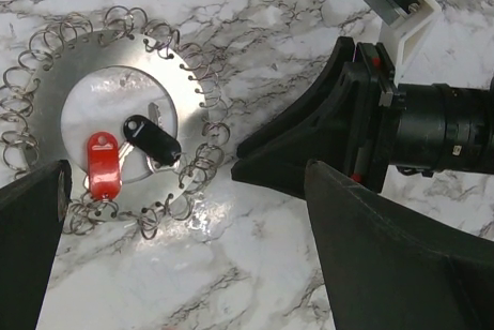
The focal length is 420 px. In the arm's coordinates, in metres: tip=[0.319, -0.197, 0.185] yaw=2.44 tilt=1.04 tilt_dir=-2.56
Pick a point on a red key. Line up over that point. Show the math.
Red key: at (102, 145)
Where the gripper would land: (98, 166)
Offset right in the image ≈ 0.003 m
Offset up in the image ≈ 0.015 m
Image right, in the arm's axes = (cos(yaw), sin(yaw)) = (cos(2.44), sin(2.44)) = (-0.764, 0.645)
Image up, in the arm's axes = (-sin(yaw), cos(yaw)) = (-0.645, -0.764)
Move = offset right · image right + offset up · image up = 0.003 · (-0.764, 0.645) + 0.015 · (-0.645, -0.764) = (-0.012, -0.010) m
Target = tip + move = (0.319, -0.197) + (-0.012, -0.010) = (0.307, -0.207) m
Length of the move = √((-0.012)² + (-0.010)²) = 0.016 m
Lined up to begin with (within 0.02 m)? 0.016 < 0.02, so yes
